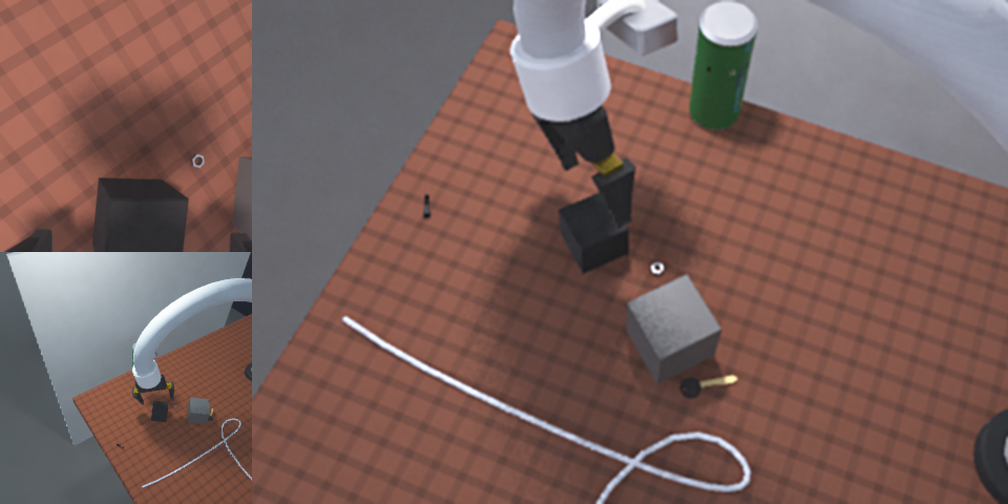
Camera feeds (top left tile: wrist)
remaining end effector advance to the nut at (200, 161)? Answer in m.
Roughly 0.085 m
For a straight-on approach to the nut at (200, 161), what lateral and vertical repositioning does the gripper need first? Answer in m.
Right: 0.046 m / up: 0.021 m
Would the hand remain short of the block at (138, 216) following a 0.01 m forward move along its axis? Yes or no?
Yes
